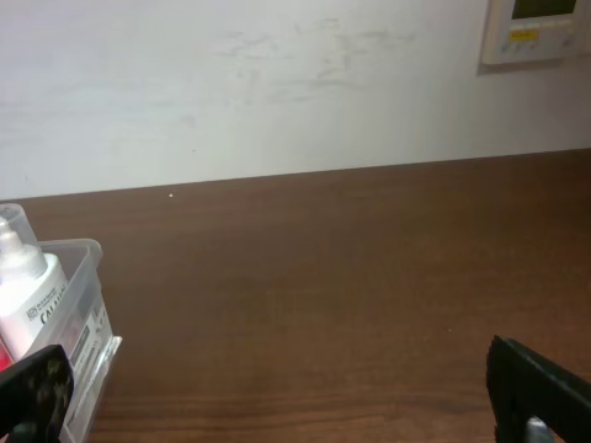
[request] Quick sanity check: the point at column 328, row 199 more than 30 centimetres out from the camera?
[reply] yes
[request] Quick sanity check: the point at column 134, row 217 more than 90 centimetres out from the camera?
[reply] no
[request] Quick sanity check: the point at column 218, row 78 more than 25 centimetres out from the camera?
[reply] yes
